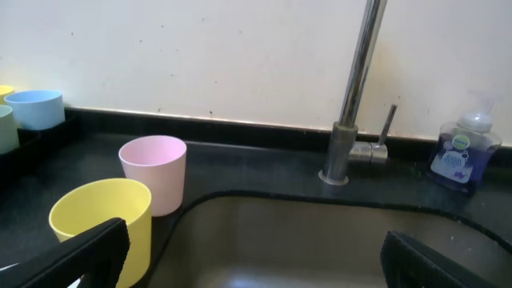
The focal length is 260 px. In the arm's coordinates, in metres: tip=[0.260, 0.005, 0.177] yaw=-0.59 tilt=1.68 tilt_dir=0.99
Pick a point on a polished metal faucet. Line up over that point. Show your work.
Polished metal faucet: pixel (361, 80)
Spot straight below the gripper: below the picture
Offset right in the picture ≈ 0.119 m
Offset up in the picture ≈ 0.275 m
Picture right, in the arm's axes = (cos(yaw), sin(yaw)) = (cos(-0.59), sin(-0.59)) = (0.831, -0.556)
Picture up, in the arm's axes = (-sin(yaw), cos(yaw)) = (0.556, 0.831)
Move = offset right · picture right + offset up · picture up = 0.119 · (0.831, -0.556) + 0.275 · (0.556, 0.831) = (0.252, 0.162) m
Target = tip + move = (0.260, 0.005) + (0.252, 0.162) = (0.512, 0.167) m
Distance to move = √(0.252² + 0.162²) = 0.300 m
Lined up already (within 0.02 m)? 0.300 ≥ 0.02, so no
